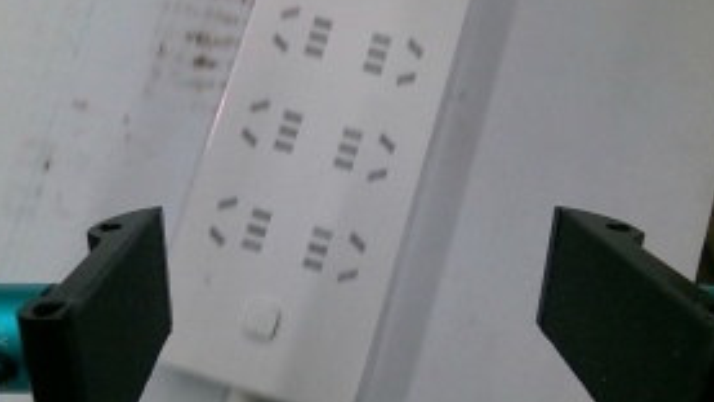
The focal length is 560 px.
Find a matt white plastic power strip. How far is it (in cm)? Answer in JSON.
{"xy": [289, 230], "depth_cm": 22.2}
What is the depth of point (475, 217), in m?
0.25
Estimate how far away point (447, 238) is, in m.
0.25
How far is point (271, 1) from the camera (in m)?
0.23
